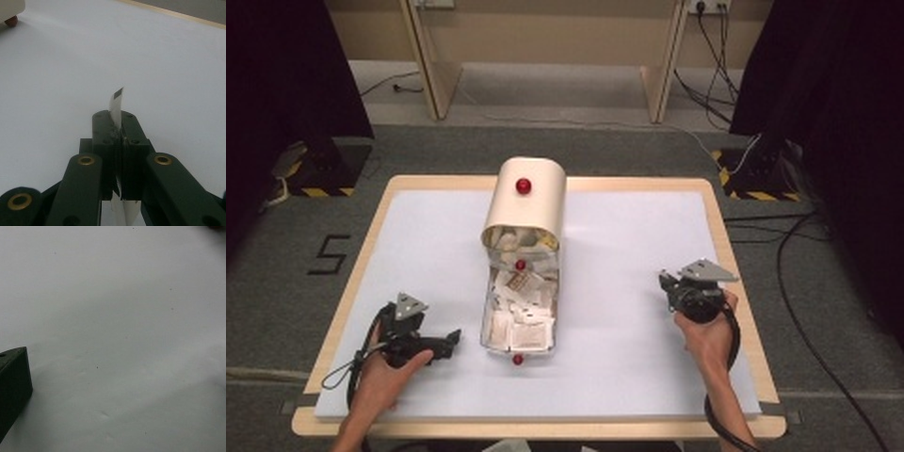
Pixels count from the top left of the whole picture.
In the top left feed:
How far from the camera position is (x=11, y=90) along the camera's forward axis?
0.184m

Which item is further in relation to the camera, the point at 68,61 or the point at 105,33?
the point at 105,33

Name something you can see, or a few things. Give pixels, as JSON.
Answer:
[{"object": "paper slip", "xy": [117, 101]}]

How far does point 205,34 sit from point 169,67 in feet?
0.344

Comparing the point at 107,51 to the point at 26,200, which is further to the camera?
the point at 107,51

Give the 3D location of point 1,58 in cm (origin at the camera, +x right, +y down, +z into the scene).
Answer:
(-12.0, -5.8, 20.8)

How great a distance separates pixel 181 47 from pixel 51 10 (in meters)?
0.187

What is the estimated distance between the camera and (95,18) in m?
0.288

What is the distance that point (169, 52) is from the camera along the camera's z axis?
10.07 inches

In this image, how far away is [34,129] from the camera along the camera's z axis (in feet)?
0.527

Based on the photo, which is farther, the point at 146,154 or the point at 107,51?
the point at 107,51

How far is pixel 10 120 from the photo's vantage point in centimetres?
16.2

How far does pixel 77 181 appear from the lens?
2.36 inches

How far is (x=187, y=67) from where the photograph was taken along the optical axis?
0.241 metres

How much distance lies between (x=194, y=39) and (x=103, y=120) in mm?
238

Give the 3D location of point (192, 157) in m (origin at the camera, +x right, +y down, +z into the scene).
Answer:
(0.062, 0.035, 0.167)

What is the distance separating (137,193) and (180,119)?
0.125 meters

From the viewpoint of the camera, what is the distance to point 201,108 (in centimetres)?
20.2
